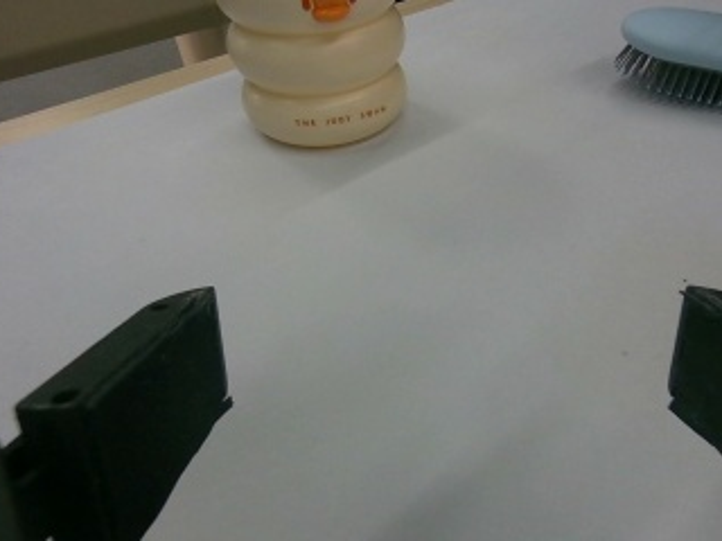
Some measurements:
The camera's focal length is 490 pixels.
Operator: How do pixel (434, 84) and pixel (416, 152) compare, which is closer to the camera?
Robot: pixel (416, 152)
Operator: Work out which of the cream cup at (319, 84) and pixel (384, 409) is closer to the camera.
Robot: pixel (384, 409)
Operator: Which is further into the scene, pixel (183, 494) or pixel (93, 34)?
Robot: pixel (93, 34)
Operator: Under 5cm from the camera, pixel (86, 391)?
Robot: no
